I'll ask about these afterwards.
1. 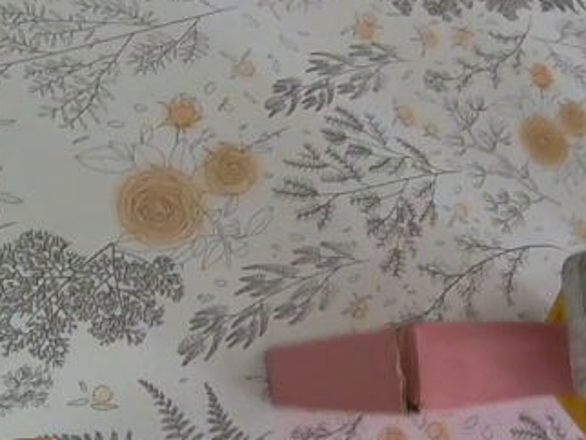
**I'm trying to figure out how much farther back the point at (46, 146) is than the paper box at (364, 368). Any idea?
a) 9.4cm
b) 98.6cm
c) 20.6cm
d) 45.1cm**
a

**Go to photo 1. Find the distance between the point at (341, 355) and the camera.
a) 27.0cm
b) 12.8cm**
a

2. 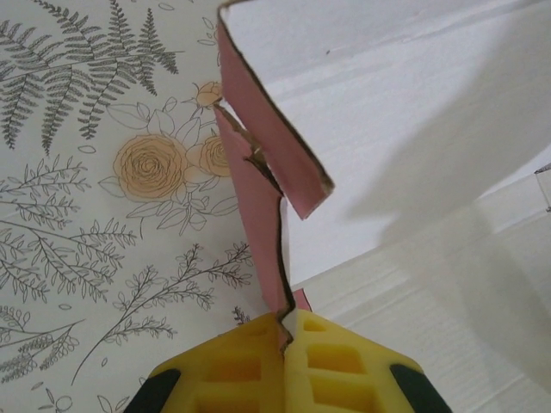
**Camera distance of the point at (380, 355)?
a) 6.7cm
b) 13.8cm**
a

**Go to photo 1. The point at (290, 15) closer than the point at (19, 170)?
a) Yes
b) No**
b

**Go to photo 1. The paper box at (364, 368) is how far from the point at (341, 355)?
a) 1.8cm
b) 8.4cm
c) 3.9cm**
a

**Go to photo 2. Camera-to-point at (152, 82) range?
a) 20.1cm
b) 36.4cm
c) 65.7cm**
a

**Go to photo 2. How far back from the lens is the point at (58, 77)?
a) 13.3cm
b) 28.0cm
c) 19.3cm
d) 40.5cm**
c

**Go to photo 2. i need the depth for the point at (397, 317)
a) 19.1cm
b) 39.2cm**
a

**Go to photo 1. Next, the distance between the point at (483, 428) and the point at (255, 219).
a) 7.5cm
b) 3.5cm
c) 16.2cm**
c

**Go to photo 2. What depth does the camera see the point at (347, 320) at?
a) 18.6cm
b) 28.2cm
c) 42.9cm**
a

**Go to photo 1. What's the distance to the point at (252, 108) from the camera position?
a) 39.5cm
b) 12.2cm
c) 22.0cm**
a

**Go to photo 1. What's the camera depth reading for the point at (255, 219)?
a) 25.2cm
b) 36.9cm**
b

